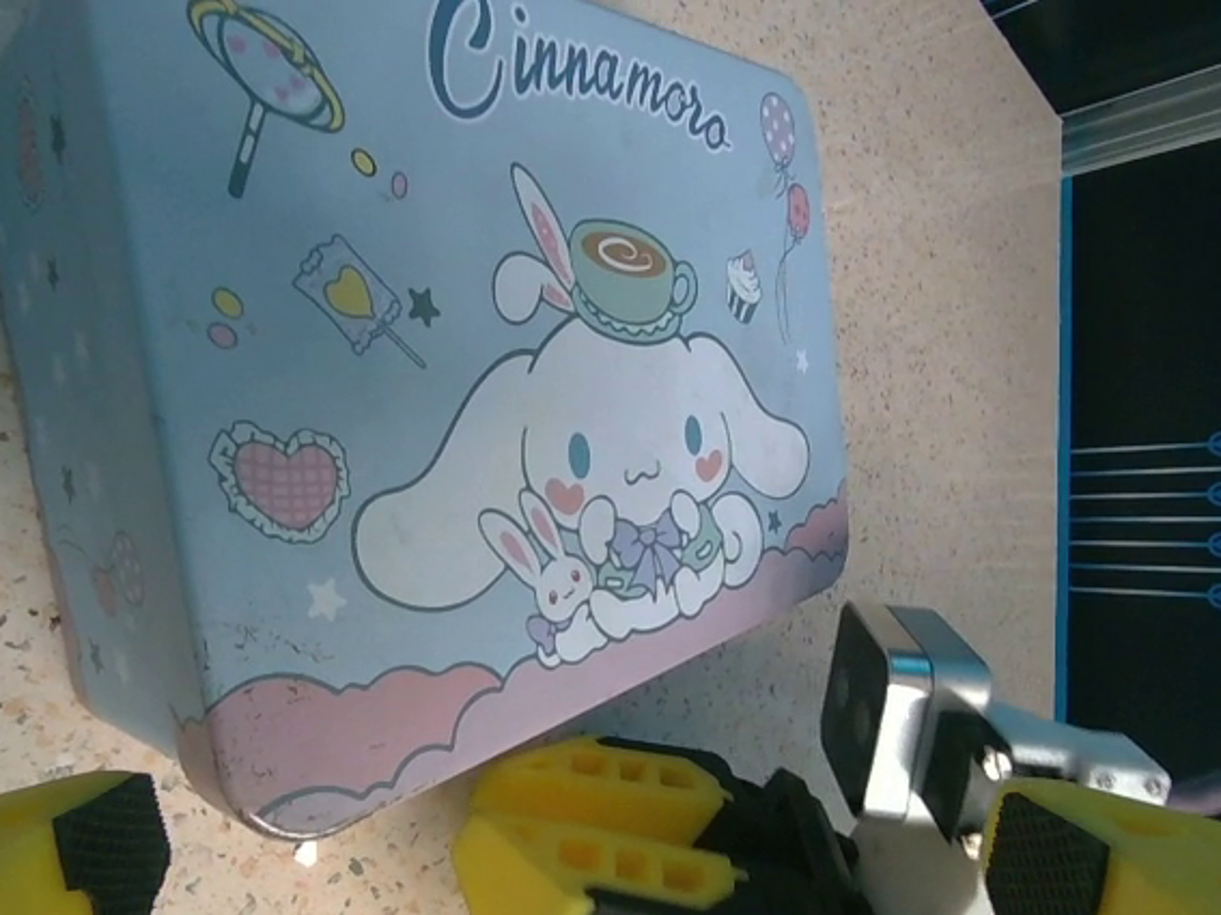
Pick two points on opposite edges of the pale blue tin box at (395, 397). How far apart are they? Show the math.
Actual size ≈ 17.9 cm
Endpoints: (28, 429), (833, 360)
Size in the image = √((833 − 28)² + (429 − 360)²) = 808 px
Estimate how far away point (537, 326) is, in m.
0.145
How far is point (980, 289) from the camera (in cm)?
51.2
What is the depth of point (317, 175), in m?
0.118
